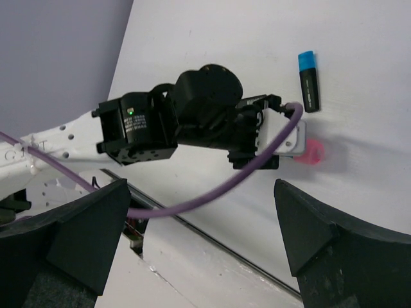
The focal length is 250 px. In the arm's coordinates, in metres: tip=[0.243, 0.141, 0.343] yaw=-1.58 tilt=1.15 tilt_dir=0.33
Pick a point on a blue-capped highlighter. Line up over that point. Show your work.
Blue-capped highlighter: pixel (308, 80)
Going straight down, the gripper lands at: (329, 190)
Offset right in the picture ≈ -0.016 m
Offset up in the picture ≈ 0.187 m
Picture right, in the arm's axes = (cos(yaw), sin(yaw)) = (cos(-1.58), sin(-1.58)) = (-0.009, -1.000)
Picture up, in the arm's axes = (-sin(yaw), cos(yaw)) = (1.000, -0.009)
Move = offset right · picture right + offset up · picture up = -0.016 · (-0.009, -1.000) + 0.187 · (1.000, -0.009) = (0.187, 0.014) m
New position = tip + move = (0.243, 0.141) + (0.187, 0.014) = (0.430, 0.155) m
Length of the move = √(0.187² + 0.014²) = 0.188 m
Lined up already (within 0.02 m)? 0.188 ≥ 0.02, so no
